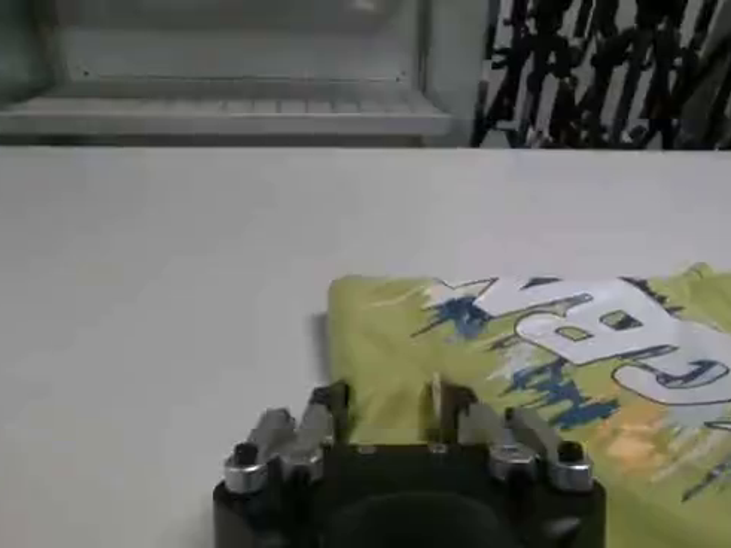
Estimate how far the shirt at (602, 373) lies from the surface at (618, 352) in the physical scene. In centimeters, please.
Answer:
Roughly 1.9 centimeters in a straight line.
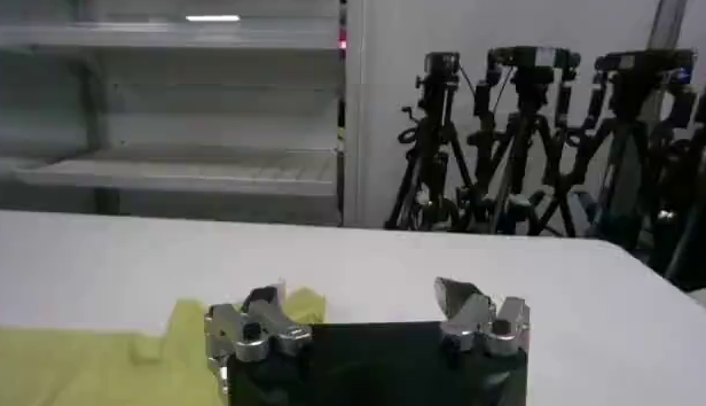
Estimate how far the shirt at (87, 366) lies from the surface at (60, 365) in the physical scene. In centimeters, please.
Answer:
Roughly 2.0 centimeters in a straight line.
